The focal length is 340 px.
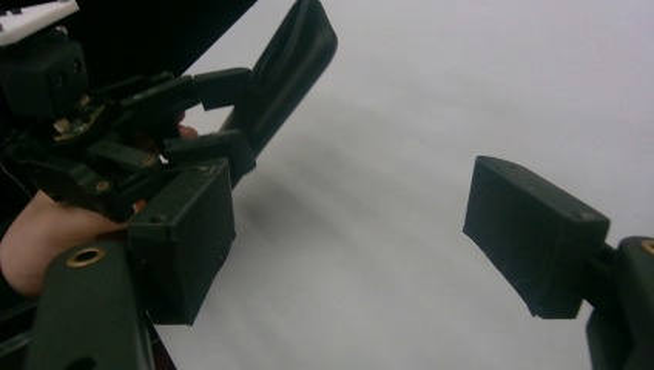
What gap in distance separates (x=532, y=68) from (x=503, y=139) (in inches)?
2.74

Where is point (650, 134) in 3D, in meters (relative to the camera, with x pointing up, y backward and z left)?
(0.029, -0.195, -0.189)

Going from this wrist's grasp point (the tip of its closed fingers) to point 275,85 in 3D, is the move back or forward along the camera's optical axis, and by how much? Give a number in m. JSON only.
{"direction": "forward", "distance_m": 0.052}

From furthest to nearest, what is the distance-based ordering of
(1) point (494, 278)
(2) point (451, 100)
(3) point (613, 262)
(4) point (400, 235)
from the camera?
(2) point (451, 100) → (4) point (400, 235) → (1) point (494, 278) → (3) point (613, 262)

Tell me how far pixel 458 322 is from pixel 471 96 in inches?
6.76

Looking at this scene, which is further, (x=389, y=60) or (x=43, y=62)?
(x=389, y=60)

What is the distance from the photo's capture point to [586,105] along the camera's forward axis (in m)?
0.221

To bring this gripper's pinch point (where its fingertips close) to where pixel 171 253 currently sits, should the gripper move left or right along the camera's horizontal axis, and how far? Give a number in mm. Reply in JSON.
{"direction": "left", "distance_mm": 41}

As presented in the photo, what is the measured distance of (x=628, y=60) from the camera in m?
0.225

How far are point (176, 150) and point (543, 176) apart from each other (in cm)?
21.2

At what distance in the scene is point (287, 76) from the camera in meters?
0.157

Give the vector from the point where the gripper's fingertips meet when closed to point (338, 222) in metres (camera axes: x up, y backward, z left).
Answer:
(-0.022, -0.140, 0.000)

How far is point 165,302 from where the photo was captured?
0.239 feet

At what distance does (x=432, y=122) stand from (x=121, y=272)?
246 millimetres

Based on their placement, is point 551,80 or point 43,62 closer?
point 43,62

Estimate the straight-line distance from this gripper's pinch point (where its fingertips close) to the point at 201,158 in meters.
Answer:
0.084

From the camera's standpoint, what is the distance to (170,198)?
0.079 meters

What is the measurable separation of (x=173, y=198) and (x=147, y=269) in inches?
0.67

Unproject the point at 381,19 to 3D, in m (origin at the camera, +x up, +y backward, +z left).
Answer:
(0.184, -0.371, -0.061)

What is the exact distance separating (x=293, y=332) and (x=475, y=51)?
0.880 feet

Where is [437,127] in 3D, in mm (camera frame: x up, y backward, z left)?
(45, -262, -87)

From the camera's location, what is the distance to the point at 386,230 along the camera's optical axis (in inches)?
9.16

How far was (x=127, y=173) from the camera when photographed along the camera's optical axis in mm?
165

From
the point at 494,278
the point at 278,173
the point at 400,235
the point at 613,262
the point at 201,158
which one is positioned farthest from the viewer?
the point at 278,173

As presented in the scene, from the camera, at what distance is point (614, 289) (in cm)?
6.1

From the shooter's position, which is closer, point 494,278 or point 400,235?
point 494,278

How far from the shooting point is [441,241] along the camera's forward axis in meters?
0.213
